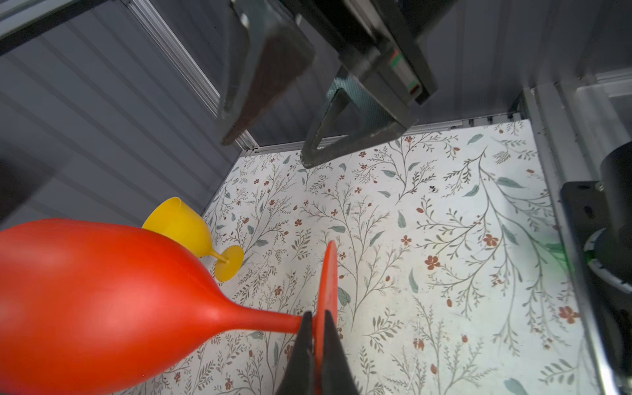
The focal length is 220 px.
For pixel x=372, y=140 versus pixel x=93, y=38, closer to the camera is pixel x=372, y=140.
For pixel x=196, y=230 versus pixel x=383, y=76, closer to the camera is pixel x=383, y=76.
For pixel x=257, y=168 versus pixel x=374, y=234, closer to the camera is pixel x=374, y=234.
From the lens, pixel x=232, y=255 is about 48.0 centimeters away.
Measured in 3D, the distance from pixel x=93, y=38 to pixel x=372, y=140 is 64.3 centimeters.
